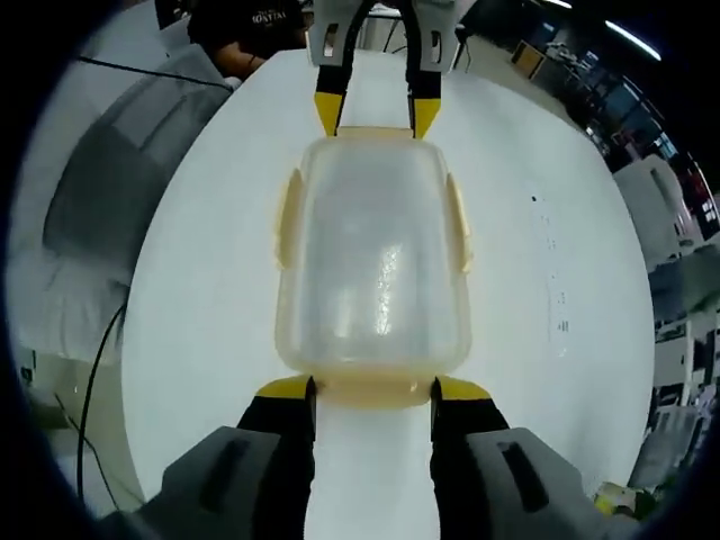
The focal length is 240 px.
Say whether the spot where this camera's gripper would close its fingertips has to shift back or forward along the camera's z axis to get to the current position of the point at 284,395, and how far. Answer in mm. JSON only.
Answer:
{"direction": "back", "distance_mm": 43}

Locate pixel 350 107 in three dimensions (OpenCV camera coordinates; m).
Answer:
(-0.030, -0.281, 0.332)

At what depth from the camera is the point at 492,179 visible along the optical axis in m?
0.314

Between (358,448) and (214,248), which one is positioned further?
(214,248)

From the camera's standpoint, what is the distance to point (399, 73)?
0.403 meters

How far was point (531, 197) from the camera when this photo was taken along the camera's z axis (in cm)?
31.8

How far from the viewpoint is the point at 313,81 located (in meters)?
0.357

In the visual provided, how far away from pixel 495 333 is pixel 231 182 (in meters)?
0.378

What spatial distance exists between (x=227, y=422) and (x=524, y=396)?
0.338 meters

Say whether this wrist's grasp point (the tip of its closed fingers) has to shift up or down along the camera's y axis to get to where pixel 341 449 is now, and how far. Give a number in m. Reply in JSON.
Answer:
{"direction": "down", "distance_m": 0.116}

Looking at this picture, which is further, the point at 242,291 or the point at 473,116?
the point at 473,116

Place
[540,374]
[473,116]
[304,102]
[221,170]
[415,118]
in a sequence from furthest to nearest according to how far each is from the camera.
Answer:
[473,116]
[304,102]
[221,170]
[540,374]
[415,118]

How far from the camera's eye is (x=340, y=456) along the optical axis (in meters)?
0.182

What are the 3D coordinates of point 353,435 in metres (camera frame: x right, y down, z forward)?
(-0.014, 0.157, 0.191)

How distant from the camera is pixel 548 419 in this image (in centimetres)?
20.7

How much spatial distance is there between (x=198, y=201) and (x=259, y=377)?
0.776 feet

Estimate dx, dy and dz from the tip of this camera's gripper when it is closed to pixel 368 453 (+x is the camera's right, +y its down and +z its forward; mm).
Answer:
(-11, 123, 58)

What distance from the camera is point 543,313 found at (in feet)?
0.832

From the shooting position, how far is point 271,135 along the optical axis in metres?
0.294

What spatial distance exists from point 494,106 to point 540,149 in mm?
153

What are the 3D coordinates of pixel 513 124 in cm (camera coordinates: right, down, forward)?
(33.9, -34.8, 39.8)

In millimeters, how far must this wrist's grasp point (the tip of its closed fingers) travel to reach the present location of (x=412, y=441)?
136

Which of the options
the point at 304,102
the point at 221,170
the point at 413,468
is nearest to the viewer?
the point at 413,468

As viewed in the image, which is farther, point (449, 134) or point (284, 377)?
point (449, 134)

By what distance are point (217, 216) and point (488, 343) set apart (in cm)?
35.3

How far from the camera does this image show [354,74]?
1.246ft

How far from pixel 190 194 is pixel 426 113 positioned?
311 mm
